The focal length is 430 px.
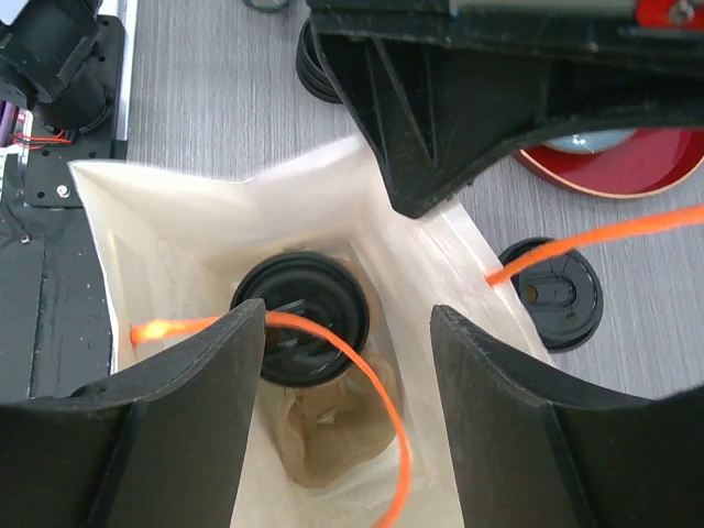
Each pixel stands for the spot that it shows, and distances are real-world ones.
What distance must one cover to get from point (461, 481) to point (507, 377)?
0.137 feet

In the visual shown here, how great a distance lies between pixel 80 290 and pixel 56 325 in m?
0.034

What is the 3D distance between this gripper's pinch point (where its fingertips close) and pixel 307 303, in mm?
118

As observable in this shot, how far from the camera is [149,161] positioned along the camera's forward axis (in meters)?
0.413

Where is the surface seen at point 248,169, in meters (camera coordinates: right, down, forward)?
(-0.104, -0.093, 0.425)

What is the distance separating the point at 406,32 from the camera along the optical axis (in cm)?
8.9

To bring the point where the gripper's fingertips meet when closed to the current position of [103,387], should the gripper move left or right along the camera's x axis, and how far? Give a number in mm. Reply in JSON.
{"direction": "left", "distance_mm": 42}

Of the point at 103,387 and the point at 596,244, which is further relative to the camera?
the point at 596,244

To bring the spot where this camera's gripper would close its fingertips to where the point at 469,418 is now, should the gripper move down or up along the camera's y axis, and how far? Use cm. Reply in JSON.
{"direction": "down", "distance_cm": 1.9}

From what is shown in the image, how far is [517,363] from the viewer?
91 mm

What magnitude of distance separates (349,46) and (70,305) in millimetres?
370

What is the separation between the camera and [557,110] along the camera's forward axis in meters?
0.085

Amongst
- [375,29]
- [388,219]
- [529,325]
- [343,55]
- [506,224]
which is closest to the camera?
[375,29]

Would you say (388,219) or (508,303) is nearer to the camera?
(508,303)

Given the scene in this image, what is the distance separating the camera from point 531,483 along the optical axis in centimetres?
6.8

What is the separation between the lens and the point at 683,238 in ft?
1.579

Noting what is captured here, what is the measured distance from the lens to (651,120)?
0.069 metres

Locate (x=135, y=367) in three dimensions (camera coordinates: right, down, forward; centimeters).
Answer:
(-4.5, 2.2, 8.8)

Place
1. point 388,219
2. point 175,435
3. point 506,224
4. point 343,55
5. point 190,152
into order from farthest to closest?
point 506,224
point 190,152
point 388,219
point 343,55
point 175,435

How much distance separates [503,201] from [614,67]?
40.2cm

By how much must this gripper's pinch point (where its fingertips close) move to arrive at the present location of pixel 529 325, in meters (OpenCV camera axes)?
(0.067, 0.004, 0.007)

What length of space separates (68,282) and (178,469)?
377mm

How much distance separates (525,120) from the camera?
96mm

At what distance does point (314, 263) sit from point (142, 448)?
20.0cm

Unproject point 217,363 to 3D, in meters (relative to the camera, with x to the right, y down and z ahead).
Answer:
(-0.031, 0.023, 0.097)

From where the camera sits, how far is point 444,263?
0.179m
